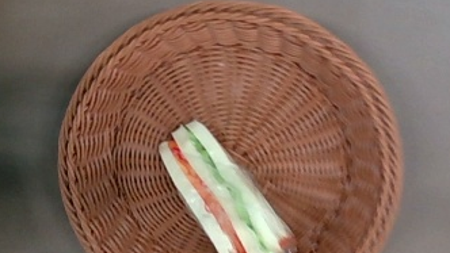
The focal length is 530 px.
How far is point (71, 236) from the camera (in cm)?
53.2
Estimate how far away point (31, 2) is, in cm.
47.3
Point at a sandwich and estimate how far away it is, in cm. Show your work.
Position in the image: (225, 203)
Endpoints: (198, 222), (252, 181)
Span in pixels = sqrt((252 - 198)^2 + (222 - 181)^2) = 68 px
Real span ≈ 5.5 cm
Depth = focal length * real span / span in pixels = 530 * 5.5 / 68 = 42.9 cm
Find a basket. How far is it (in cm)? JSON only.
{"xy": [231, 165], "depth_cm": 43.8}
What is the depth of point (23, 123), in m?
0.503
